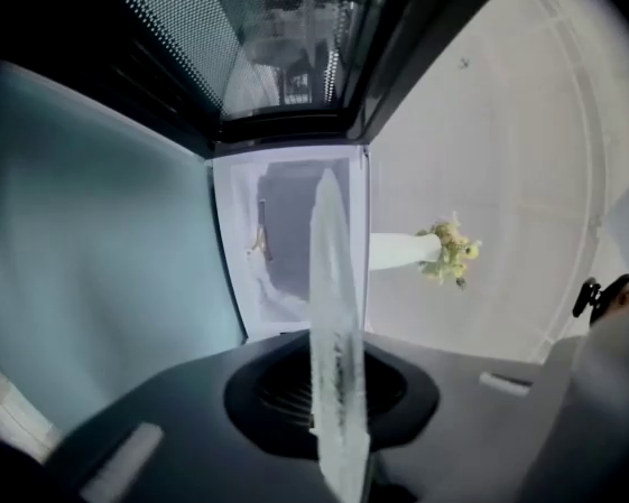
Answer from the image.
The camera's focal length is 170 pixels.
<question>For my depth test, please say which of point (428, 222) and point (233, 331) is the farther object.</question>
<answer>Point (428, 222).</answer>
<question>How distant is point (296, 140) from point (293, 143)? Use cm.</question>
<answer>About 1.1 cm.</answer>
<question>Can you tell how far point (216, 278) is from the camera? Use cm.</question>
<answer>About 26.2 cm.</answer>
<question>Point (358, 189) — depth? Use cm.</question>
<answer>About 23.6 cm.</answer>
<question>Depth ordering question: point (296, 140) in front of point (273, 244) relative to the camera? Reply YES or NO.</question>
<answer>YES.</answer>
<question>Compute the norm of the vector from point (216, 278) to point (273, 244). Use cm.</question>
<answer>About 22.1 cm.</answer>
